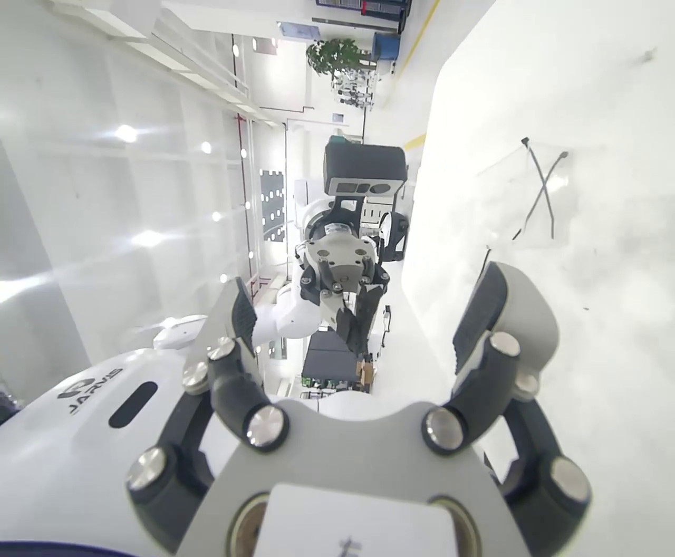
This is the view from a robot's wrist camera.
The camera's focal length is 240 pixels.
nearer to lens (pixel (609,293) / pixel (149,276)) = pixel (609,293)
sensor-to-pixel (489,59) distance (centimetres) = 37
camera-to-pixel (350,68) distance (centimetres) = 529
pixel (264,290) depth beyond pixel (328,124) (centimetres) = 211
